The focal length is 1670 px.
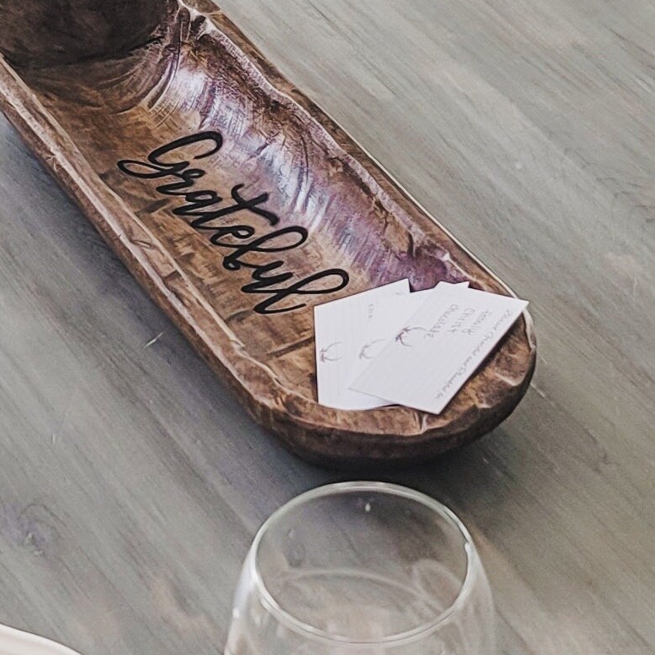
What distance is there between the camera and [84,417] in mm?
835

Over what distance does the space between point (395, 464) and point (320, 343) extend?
82 millimetres

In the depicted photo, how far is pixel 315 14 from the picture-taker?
1.10 m

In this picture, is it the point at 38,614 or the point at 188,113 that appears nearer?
the point at 38,614

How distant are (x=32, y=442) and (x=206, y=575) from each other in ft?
0.40

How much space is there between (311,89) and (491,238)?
0.58 feet

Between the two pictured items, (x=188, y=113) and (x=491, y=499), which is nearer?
(x=491, y=499)

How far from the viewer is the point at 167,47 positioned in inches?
40.7

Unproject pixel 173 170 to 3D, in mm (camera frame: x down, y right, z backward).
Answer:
(-92, -91, -976)

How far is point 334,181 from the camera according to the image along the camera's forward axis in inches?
36.2

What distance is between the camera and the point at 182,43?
1028mm

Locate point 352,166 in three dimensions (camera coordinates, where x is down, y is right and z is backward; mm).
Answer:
(-88, 13, -905)

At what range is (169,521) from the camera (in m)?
0.79

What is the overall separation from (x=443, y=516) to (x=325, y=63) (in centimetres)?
53

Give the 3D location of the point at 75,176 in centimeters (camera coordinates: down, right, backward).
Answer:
(-8, -14, -91)

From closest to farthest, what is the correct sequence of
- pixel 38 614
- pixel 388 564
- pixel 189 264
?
pixel 388 564 → pixel 38 614 → pixel 189 264

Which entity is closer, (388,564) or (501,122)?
(388,564)

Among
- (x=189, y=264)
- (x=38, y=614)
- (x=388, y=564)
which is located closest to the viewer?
(x=388, y=564)

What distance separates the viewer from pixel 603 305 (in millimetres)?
900

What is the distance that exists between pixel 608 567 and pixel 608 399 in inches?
4.3

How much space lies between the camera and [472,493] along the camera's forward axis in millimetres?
797

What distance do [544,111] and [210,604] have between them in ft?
1.39

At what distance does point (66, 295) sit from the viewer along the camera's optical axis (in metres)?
0.90
